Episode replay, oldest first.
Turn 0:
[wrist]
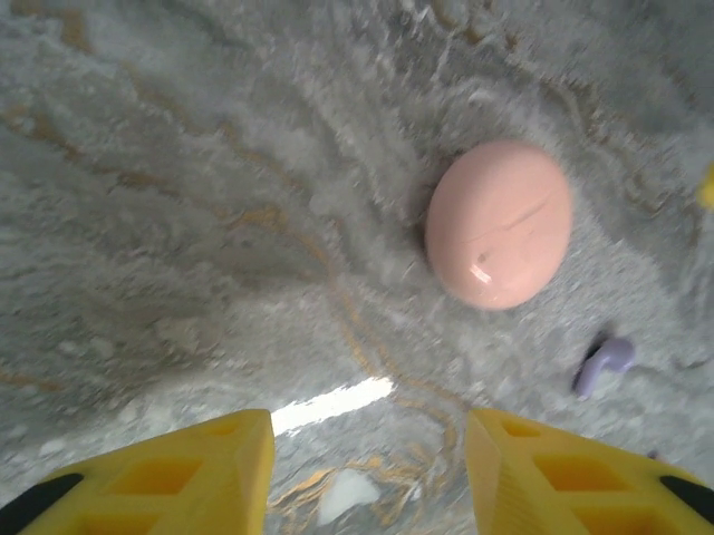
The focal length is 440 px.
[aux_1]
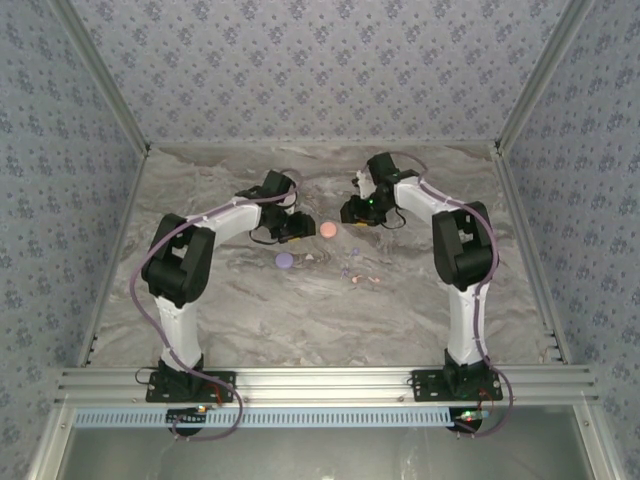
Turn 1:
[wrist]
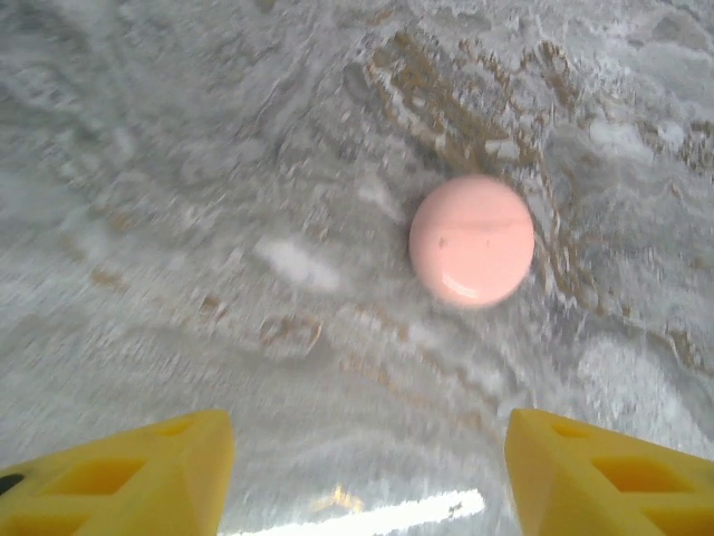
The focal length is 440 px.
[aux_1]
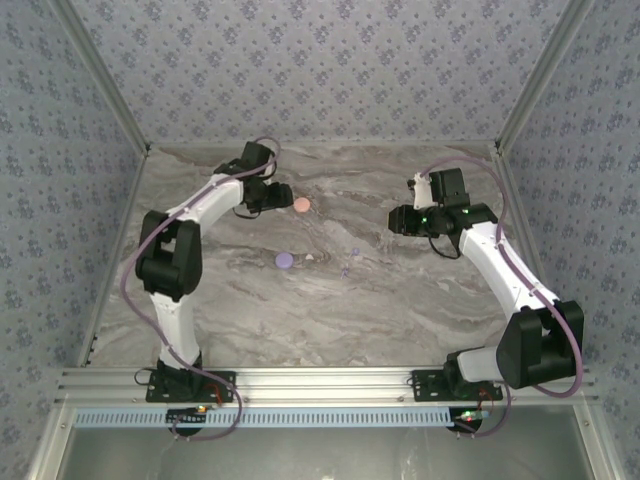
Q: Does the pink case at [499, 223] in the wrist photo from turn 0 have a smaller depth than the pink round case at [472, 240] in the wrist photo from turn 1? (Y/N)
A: Y.
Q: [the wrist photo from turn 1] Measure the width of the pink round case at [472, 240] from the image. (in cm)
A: 4.7 centimeters.
